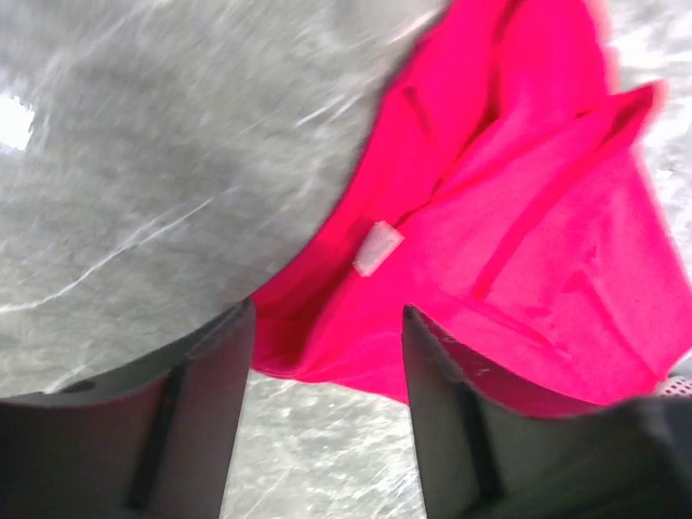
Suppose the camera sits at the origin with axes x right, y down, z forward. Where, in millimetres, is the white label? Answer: (19, -12, 209)
